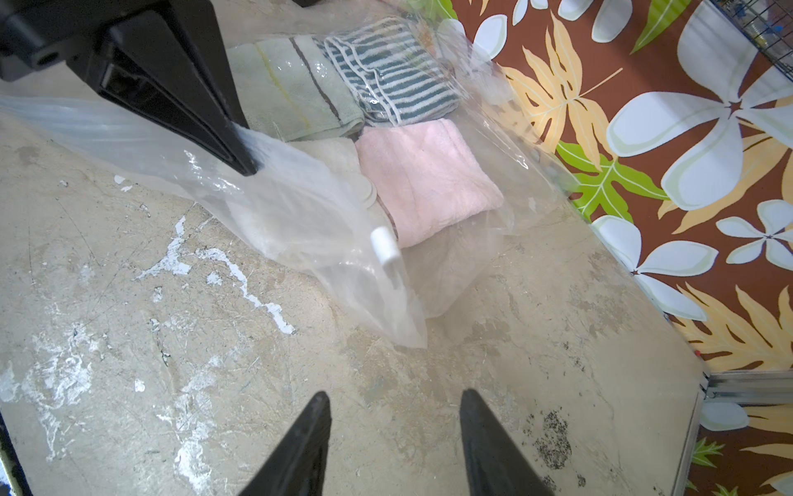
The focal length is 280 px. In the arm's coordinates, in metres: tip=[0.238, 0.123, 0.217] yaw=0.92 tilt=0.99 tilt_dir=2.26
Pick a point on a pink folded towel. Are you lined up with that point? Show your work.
Pink folded towel: at (424, 180)
Spot straight below the gripper: (324, 406)
Gap right in the image: about 0.097 m
Gap up in the image: about 0.254 m
Image right, in the arm's axes = (cos(yaw), sin(yaw)) = (cos(0.92), sin(0.92)) = (0.606, 0.796)
Image up, in the arm's axes = (-sin(yaw), cos(yaw)) = (-0.796, 0.606)
Move = gap right * image right + gap up * image up = 0.097 * (0.606, 0.796) + 0.254 * (-0.796, 0.606) = (-0.143, 0.231) m
New position = tip + move = (0.238, 0.123) + (-0.143, 0.231) = (0.095, 0.354) m
Distance to move = sqrt((-0.143)^2 + 0.231^2) = 0.272 m
Lined up (within 0.02 m)? 0.272 >= 0.02, so no
